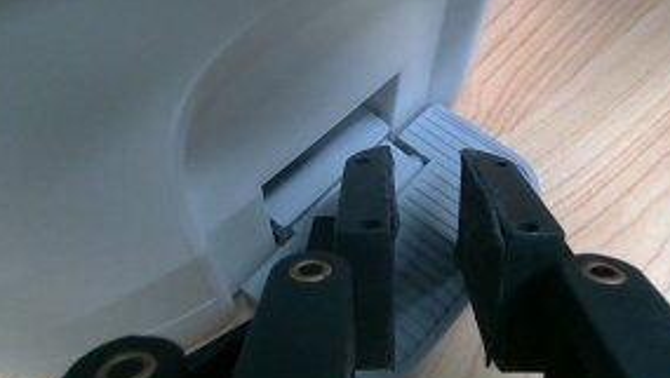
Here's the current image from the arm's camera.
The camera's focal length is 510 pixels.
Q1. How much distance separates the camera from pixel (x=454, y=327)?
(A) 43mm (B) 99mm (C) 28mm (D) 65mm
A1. B

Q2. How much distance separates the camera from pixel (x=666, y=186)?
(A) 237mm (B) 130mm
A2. B

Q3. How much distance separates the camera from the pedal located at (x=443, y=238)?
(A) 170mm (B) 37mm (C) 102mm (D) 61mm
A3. C

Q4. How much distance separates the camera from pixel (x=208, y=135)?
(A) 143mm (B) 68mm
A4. B

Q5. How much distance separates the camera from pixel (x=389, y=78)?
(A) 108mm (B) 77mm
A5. A

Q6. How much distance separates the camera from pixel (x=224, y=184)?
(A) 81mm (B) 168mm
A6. A

